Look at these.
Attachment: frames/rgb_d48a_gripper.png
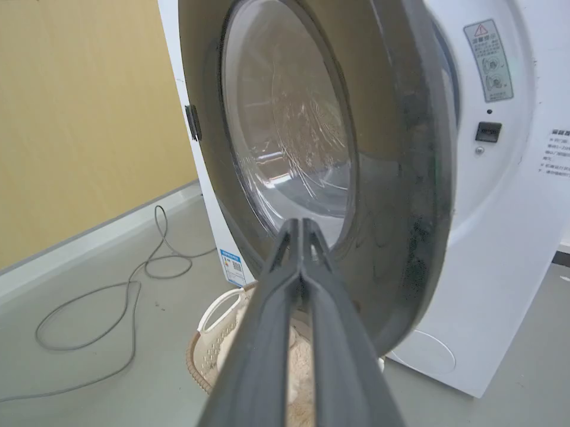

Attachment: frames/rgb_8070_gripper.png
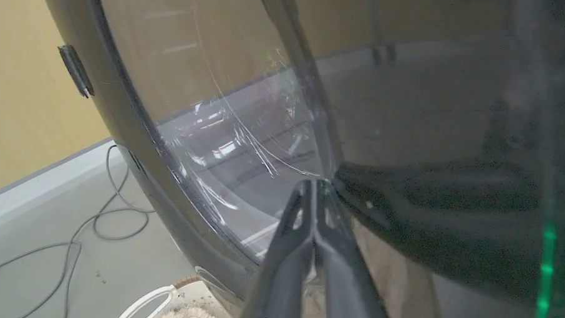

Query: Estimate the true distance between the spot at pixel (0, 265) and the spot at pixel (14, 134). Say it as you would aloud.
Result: fourteen inches
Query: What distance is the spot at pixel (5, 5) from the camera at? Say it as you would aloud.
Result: thirty-one inches
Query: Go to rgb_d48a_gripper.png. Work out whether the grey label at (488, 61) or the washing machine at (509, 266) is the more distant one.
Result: the washing machine
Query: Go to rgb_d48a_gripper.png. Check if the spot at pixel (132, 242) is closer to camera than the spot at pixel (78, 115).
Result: no
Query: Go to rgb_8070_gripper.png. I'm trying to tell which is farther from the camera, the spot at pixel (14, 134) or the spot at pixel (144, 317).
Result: the spot at pixel (14, 134)
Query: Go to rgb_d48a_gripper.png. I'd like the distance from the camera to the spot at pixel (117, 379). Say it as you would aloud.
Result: twenty-five inches
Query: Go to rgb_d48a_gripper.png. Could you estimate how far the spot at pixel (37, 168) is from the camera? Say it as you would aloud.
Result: thirty-four inches
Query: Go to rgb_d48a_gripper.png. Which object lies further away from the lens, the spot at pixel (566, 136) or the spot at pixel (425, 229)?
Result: the spot at pixel (566, 136)
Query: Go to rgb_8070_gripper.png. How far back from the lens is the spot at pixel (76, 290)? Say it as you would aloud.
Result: twenty-eight inches
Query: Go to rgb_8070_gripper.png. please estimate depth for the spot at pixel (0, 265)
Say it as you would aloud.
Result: thirty-one inches
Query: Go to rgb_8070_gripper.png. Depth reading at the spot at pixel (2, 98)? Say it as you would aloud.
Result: thirty-three inches
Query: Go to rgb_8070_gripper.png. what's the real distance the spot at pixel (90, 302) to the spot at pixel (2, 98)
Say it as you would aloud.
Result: twenty-four inches
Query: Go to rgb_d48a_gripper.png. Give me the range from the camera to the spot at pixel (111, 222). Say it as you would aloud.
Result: forty-three inches
